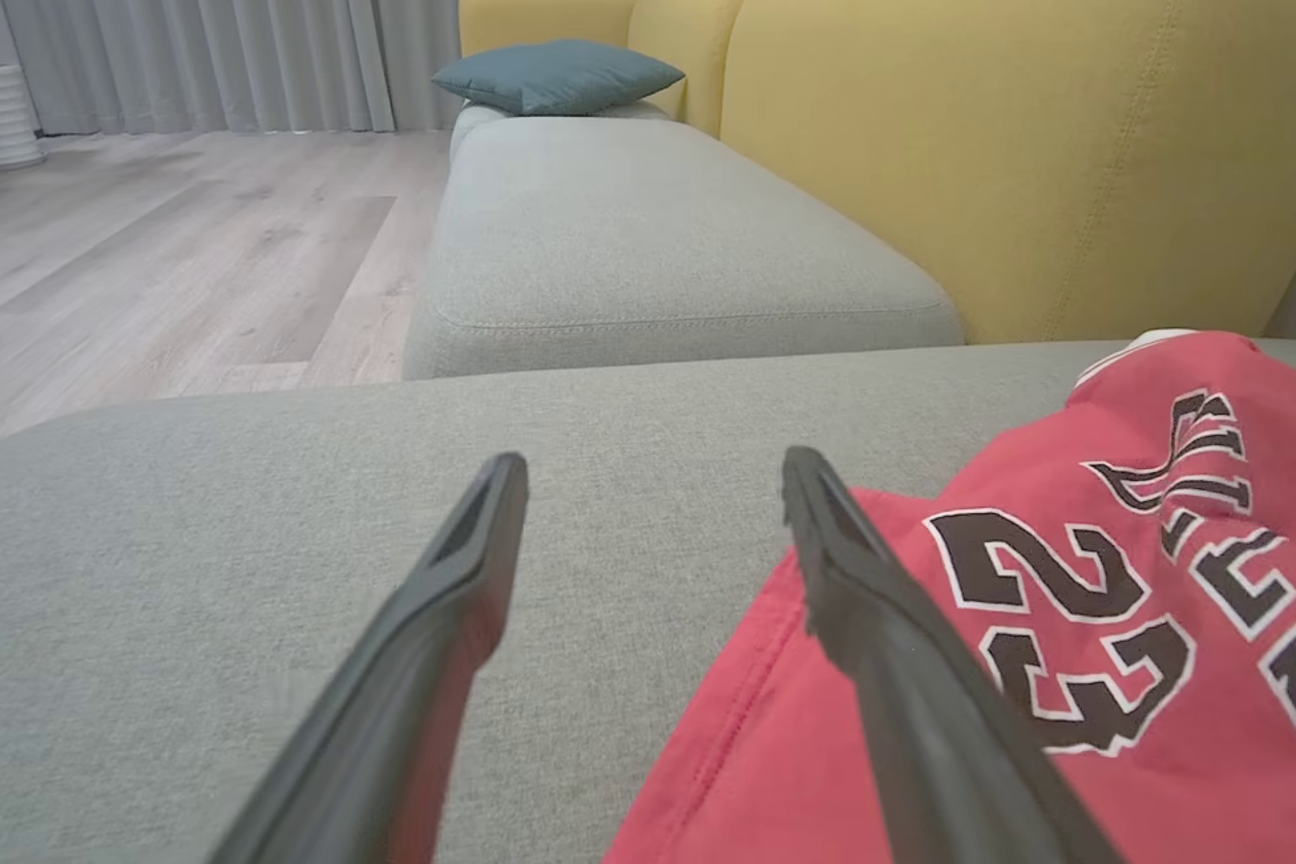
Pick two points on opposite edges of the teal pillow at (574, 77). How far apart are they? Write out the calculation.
Real span ≈ 65.1 cm
Opposite edges: (433, 77), (683, 77)
Span in pixels = 683 − 433 = 250 px
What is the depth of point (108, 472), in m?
0.32
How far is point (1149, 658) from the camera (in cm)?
20.7
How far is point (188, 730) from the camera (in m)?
0.20
